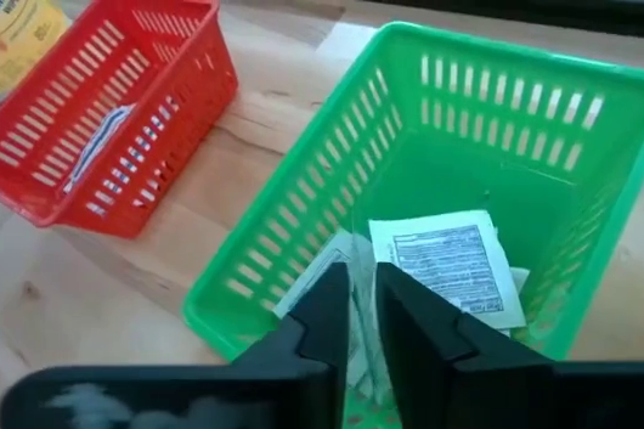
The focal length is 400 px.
What is the remaining forward travel for the fingers to reach the green bin seen at (468, 122)? Say it as you would aloud.

ten centimetres

Left/right offset of the green bin seen at (468, 122) with respect to the end effector? Say it as you would aloud.

right by five centimetres

Looking at the image, is the red bin seen at (141, 54) situated on the gripper's left or right?

left

